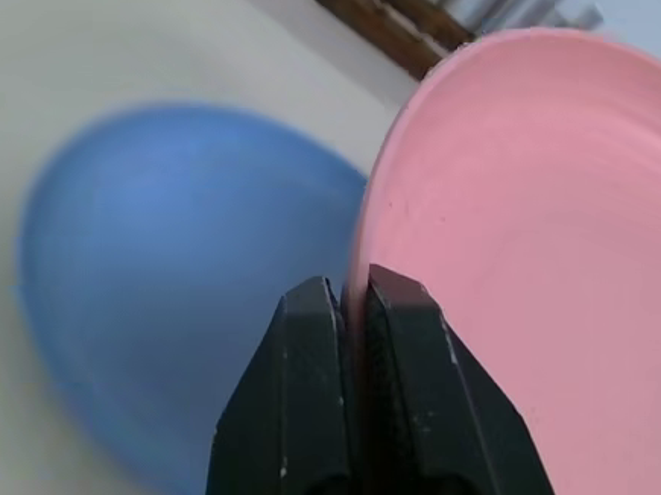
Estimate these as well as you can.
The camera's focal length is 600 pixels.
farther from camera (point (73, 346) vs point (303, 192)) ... Point (303, 192).
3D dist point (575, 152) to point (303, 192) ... 153 mm.
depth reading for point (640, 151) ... 184 mm.
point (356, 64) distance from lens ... 483 mm.
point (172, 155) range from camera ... 259 mm.
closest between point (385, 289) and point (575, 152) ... Point (385, 289).
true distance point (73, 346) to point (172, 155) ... 106 mm.
